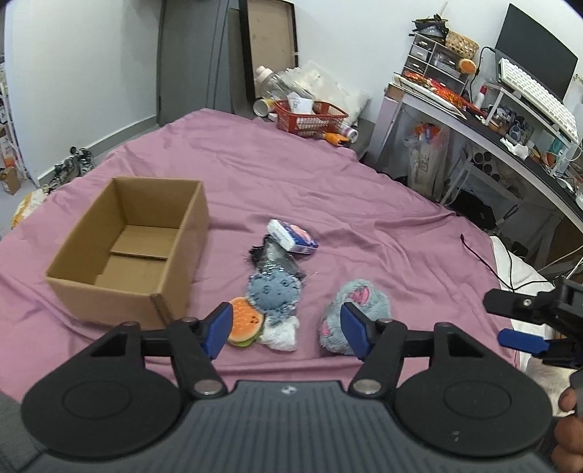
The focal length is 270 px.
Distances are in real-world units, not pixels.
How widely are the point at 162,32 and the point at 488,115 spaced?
1.689 metres

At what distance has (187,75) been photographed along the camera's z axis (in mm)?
1259

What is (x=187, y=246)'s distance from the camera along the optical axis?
29.9 cm

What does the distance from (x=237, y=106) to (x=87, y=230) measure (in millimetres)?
686

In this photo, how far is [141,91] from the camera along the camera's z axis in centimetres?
130.0

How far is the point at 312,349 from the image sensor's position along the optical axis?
12.18 inches

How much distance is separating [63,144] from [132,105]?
0.499 metres

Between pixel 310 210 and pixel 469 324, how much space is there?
33.8 cm

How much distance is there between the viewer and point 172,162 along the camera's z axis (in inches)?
20.58

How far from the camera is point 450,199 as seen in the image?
0.890m

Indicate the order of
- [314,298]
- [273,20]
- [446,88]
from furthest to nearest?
1. [273,20]
2. [446,88]
3. [314,298]

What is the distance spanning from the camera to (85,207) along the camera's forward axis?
0.397 meters

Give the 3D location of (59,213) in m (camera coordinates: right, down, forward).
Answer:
(-0.426, -0.055, 0.372)

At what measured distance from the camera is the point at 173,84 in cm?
132.8

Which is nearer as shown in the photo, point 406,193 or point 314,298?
point 314,298

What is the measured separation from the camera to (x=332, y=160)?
2.050 feet

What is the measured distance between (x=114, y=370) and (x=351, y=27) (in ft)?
3.873

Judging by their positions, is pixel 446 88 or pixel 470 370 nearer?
pixel 470 370

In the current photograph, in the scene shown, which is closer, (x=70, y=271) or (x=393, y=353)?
(x=393, y=353)

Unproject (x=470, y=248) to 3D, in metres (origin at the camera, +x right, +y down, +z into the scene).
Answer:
(0.410, 0.012, 0.510)

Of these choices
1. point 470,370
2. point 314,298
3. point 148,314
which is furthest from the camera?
point 314,298

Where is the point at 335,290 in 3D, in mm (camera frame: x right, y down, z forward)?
(67, 67, 370)

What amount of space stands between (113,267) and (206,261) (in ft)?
0.468
